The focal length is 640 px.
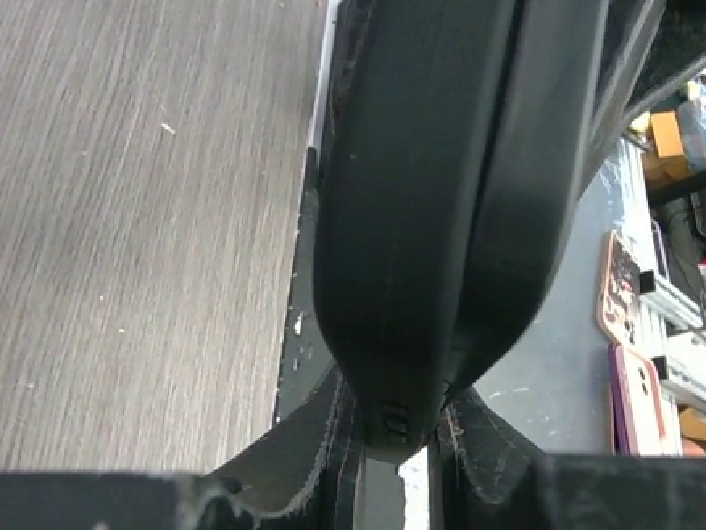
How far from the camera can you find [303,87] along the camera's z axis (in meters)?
0.47

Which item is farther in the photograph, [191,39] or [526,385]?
[526,385]

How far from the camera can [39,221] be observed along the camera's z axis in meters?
0.31

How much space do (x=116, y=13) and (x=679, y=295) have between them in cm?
73.4

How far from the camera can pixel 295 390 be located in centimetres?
38.0

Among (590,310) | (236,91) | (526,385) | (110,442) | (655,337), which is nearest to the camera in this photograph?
(110,442)

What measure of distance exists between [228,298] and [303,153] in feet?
0.42

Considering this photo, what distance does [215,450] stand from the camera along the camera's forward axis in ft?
1.09

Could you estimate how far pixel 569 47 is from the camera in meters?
0.06

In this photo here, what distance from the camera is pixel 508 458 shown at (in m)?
0.08

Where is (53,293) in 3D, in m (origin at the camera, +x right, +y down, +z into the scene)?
(-0.138, 0.014, 0.305)

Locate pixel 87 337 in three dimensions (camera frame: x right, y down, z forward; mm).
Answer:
(-124, 34, 308)

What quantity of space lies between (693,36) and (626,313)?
2.101ft

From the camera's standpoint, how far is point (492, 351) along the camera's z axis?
0.222ft

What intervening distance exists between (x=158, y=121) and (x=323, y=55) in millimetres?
166

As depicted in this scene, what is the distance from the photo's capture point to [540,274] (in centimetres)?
5.9

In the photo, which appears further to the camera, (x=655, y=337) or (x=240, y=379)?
(x=655, y=337)

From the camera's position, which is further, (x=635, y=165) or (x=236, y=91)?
(x=635, y=165)

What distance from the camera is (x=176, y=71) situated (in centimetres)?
39.2

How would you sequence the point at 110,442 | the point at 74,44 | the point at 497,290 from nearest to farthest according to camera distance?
the point at 497,290 → the point at 110,442 → the point at 74,44

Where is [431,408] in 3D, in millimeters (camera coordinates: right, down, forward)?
(10, 18, 77)

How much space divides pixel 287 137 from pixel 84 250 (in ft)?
0.54

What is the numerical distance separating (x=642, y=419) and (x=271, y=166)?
1.504ft
